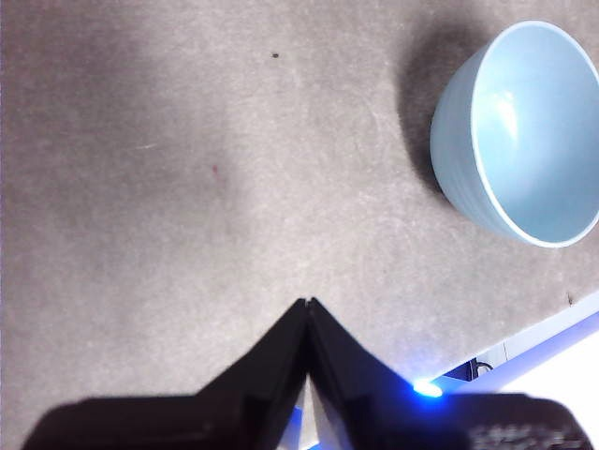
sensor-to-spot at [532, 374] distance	11.9 in.
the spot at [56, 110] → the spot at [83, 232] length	2.0 in.
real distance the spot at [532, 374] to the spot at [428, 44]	9.3 in.
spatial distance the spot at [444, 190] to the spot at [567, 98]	3.9 in.
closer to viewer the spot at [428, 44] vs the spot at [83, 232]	The spot at [83, 232].
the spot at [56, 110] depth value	6.8 in.
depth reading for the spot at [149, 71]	7.4 in.
